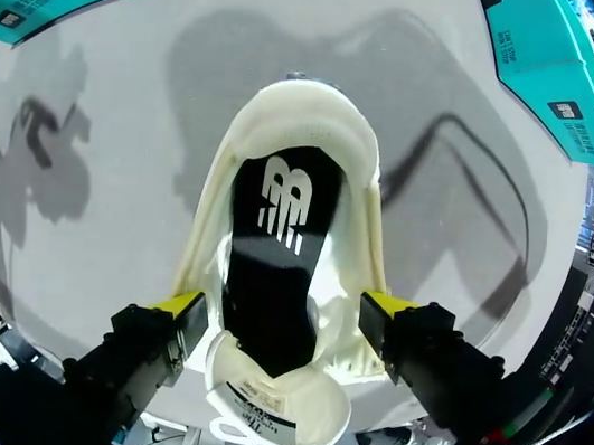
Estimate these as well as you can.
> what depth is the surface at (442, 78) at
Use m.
0.172
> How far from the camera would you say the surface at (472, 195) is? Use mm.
206
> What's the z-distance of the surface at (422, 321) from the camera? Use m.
0.073
